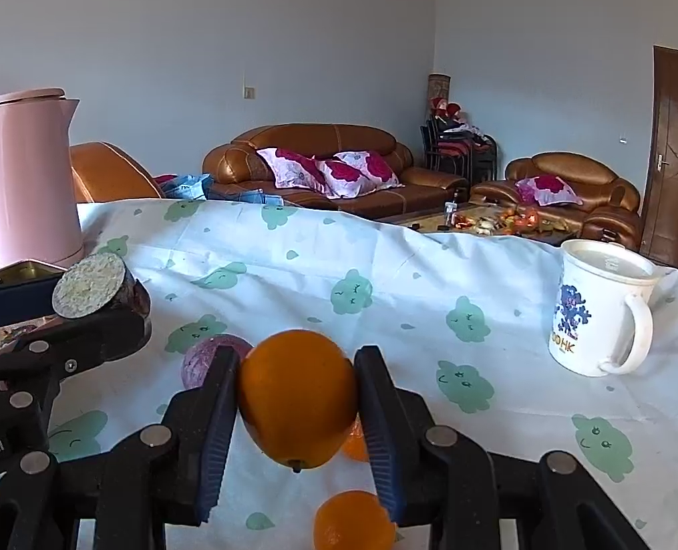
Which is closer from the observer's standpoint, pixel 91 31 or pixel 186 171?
pixel 91 31

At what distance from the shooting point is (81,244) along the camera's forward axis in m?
0.463

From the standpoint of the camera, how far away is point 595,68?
10.159ft

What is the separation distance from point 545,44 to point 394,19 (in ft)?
5.350

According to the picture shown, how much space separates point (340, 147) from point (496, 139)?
193.9cm

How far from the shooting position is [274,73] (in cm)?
293.4

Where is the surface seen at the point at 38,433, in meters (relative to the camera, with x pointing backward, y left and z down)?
(-0.081, 0.077, 0.044)

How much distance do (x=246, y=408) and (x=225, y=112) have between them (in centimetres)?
300.9

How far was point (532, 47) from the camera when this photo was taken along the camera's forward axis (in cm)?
347.2

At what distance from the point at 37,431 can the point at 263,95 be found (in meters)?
3.217

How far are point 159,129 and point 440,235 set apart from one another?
2538mm

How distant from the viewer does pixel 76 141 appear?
2041mm

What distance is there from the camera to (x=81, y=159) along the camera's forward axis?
1280 mm

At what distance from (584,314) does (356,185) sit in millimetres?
2601

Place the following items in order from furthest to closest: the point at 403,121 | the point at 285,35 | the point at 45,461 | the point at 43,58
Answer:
the point at 403,121 > the point at 285,35 > the point at 43,58 > the point at 45,461

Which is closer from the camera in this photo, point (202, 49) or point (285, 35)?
point (202, 49)

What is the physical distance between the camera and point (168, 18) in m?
2.186

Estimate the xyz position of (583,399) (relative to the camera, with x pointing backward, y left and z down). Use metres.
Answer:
(-0.269, -0.192, 0.098)

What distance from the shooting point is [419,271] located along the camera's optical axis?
424mm

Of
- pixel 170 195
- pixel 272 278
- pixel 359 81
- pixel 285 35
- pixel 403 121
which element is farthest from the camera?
pixel 403 121

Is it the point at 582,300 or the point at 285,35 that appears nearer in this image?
the point at 582,300

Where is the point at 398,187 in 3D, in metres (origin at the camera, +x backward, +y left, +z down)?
(-3.147, -0.473, -0.676)

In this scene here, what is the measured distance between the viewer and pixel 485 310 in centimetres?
39.7
